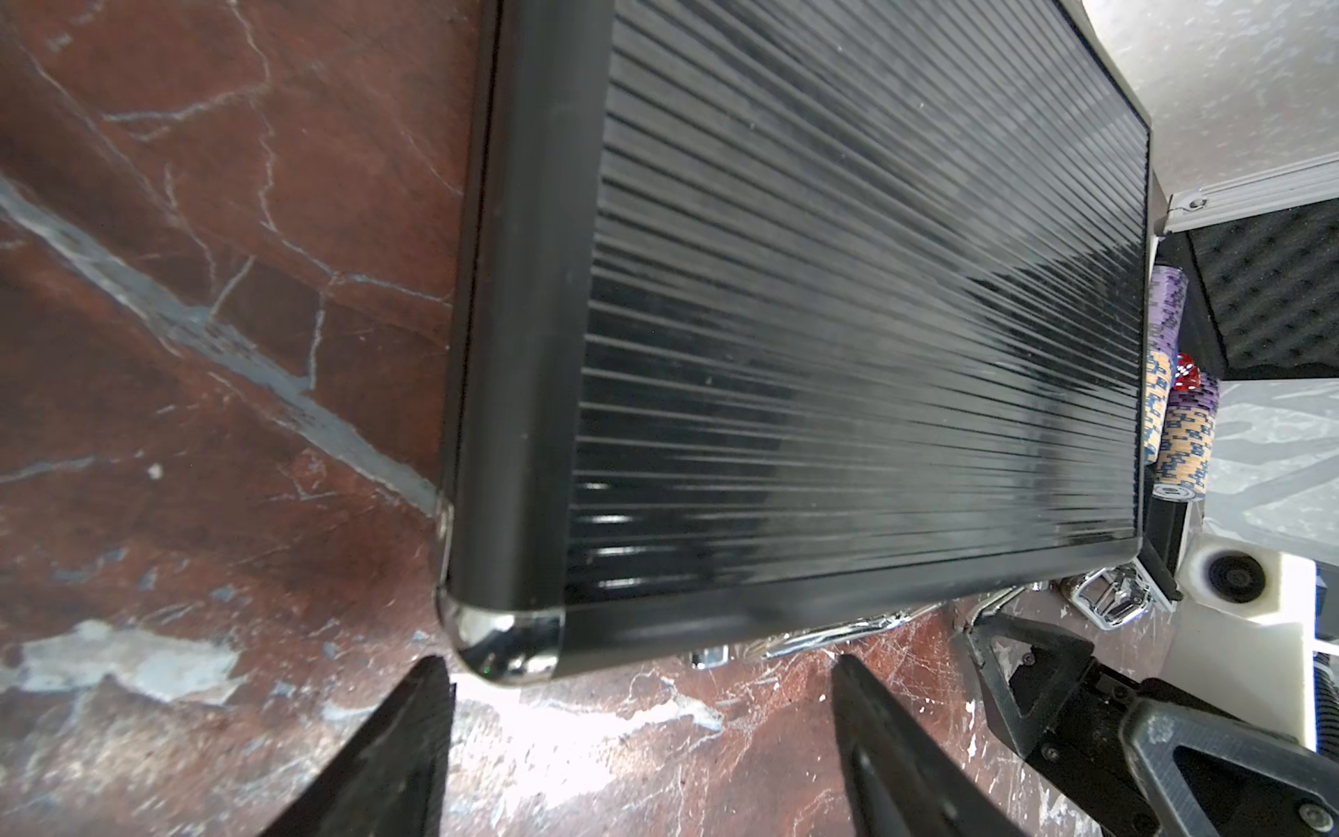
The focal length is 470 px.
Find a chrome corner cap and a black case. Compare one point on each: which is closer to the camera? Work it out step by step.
Chrome corner cap: pixel (504, 643), depth ~ 6.8 cm
Black case: pixel (797, 344), depth ~ 10.5 cm
Depths: 6.8 < 10.5
Closer: chrome corner cap
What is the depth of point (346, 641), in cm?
11.1
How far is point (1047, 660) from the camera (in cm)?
24.5
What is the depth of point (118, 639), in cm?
9.1
